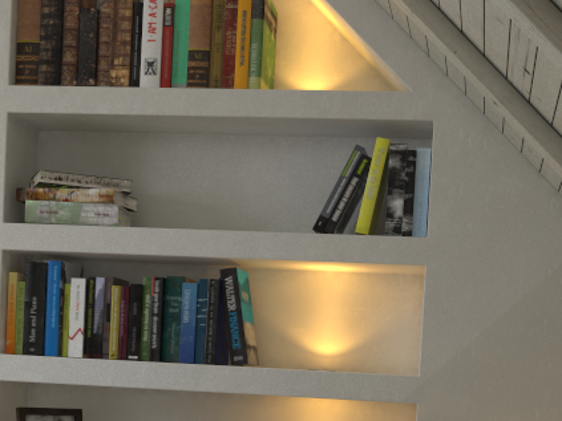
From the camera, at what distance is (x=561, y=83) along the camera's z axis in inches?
77.2

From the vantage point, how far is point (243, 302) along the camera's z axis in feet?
9.43

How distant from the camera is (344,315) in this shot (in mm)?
2951

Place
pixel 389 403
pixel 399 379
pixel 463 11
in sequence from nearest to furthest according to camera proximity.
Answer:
pixel 463 11, pixel 399 379, pixel 389 403

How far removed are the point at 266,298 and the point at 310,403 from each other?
0.95ft

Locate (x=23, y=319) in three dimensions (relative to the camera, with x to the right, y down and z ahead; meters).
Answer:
(-0.64, 0.27, 2.92)

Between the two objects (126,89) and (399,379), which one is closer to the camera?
(399,379)

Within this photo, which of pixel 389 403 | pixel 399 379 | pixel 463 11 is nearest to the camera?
pixel 463 11

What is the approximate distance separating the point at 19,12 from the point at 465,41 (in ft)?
4.08

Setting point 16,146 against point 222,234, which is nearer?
point 222,234

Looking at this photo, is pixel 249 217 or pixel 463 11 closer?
pixel 463 11

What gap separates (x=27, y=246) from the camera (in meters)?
2.91

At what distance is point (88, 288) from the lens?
2906 mm

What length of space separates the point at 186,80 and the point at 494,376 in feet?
3.39

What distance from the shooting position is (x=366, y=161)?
9.27 ft

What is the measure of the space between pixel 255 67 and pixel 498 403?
984 mm

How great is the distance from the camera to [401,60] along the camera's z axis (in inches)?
111

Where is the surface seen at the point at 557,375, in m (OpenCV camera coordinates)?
(0.63, 0.37, 2.64)

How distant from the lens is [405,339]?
9.56 feet

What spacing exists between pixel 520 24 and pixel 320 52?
4.46ft

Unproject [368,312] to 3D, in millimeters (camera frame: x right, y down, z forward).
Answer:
(220, 254, 2942)

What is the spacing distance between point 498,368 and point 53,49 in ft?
4.36

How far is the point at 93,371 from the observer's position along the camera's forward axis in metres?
2.83
